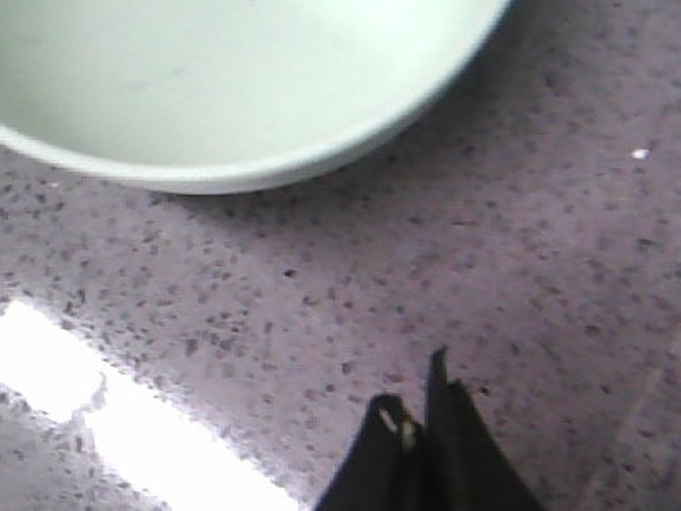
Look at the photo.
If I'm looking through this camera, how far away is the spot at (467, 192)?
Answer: 7.7 inches
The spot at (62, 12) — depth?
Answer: 7.8 inches
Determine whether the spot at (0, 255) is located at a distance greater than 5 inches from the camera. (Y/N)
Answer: Y
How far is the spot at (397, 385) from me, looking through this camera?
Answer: 7.3 inches
